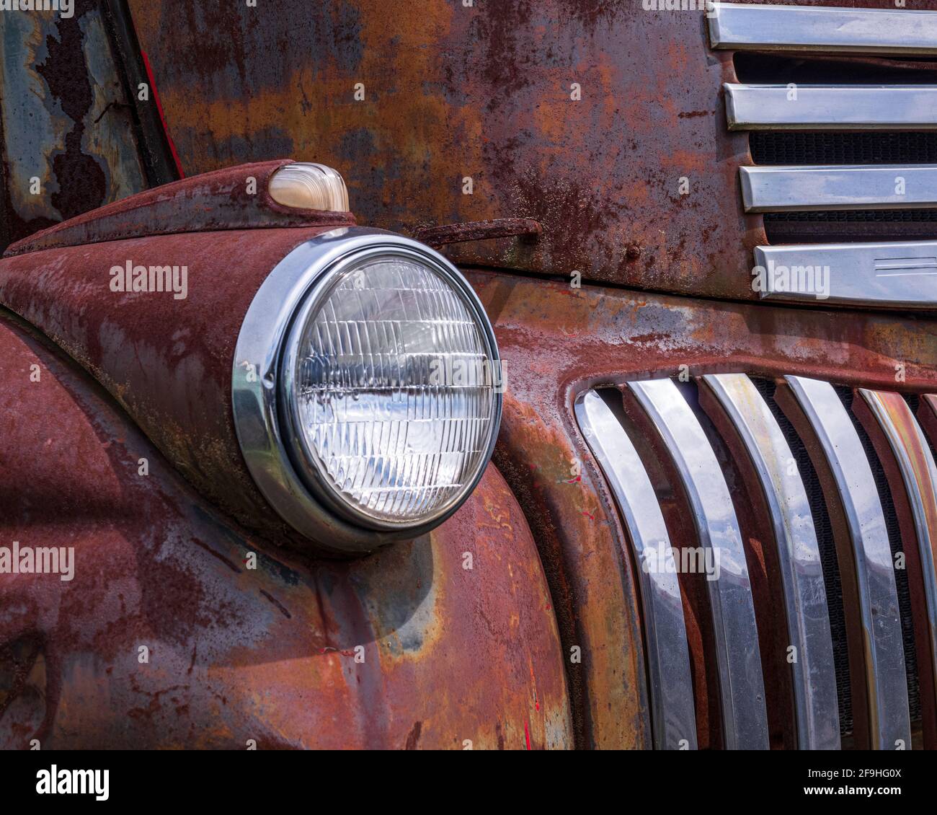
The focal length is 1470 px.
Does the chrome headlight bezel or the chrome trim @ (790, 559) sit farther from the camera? the chrome trim
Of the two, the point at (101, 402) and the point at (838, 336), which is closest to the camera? the point at (101, 402)
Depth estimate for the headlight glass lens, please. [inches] 36.6 in
